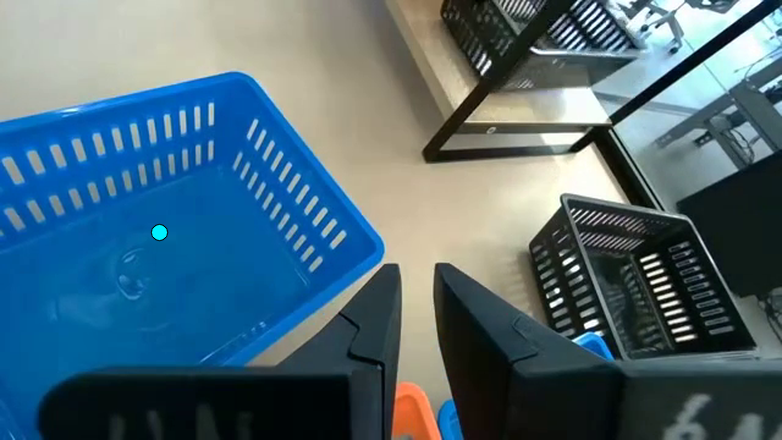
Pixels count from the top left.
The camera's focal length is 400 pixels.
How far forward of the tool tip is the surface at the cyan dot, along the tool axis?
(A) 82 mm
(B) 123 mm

A

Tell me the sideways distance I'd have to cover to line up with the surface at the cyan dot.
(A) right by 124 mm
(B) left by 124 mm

B

